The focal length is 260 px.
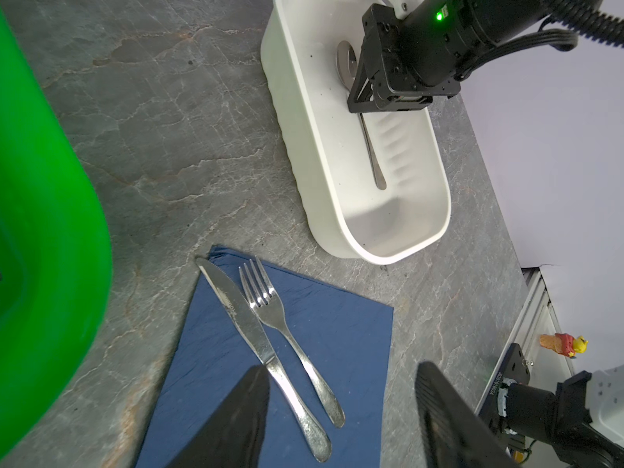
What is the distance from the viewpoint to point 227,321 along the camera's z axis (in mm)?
207

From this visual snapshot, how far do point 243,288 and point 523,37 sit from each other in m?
0.249

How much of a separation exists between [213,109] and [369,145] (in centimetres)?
17.5

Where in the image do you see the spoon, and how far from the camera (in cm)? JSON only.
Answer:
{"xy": [372, 154], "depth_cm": 31.5}

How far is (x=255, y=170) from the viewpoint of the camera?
0.781 ft

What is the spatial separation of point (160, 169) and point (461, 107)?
508mm

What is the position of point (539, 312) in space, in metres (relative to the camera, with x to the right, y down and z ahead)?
(0.486, 0.156, 0.516)

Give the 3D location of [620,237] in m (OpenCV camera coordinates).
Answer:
(0.563, 0.006, 0.423)

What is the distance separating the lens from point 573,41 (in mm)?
141

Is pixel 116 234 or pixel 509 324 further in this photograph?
pixel 509 324

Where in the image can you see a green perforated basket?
(19, 203)

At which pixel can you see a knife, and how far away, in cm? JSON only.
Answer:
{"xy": [254, 332], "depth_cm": 21.5}

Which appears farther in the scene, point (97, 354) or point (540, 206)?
point (540, 206)

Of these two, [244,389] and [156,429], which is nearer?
[244,389]

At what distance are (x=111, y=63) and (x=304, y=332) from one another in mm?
236

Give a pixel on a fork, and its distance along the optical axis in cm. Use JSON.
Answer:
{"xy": [279, 320], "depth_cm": 22.6}

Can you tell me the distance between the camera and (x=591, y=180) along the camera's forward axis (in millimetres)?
415

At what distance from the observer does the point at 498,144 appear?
1.593ft

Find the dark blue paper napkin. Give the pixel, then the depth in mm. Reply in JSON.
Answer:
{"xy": [335, 324], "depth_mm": 253}

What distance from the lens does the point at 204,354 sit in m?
0.196

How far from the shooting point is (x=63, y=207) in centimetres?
9.6

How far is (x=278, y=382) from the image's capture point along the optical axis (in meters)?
0.217
